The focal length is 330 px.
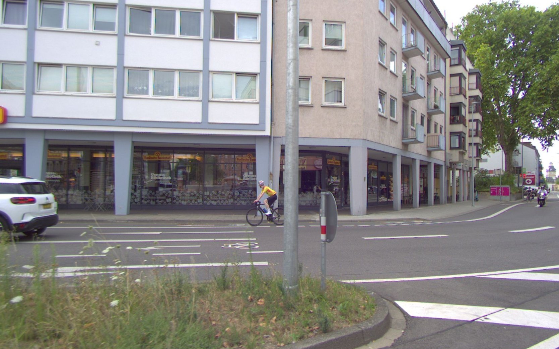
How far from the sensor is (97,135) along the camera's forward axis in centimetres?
1536

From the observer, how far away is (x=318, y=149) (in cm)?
1954

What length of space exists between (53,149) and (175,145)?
647cm

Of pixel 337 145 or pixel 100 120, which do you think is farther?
pixel 337 145

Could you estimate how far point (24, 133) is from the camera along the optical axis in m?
15.0

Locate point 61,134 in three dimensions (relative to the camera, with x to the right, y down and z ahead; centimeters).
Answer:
(-1008, -180, 1515)

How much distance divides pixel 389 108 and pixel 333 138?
20.7 feet

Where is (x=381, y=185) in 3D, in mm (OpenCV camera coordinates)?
(8253, 879, 26646)

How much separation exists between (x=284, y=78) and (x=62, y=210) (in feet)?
25.6

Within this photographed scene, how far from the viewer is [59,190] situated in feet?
28.4

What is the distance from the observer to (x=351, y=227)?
38.0ft

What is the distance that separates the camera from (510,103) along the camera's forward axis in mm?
50769

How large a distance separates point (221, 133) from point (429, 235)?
10299 millimetres

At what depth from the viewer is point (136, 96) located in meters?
15.1

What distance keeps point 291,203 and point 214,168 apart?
72.3ft

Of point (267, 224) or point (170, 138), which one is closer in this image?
point (267, 224)

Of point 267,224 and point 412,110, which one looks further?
point 412,110

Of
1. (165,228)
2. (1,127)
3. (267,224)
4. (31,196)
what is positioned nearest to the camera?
(31,196)

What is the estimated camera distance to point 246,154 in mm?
19022

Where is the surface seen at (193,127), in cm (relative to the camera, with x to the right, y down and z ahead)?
(-405, -212, 1541)

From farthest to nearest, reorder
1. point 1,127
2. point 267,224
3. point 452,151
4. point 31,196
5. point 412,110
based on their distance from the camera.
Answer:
point 452,151
point 412,110
point 1,127
point 267,224
point 31,196

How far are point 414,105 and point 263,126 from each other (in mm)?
13307

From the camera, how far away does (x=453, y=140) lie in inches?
1301
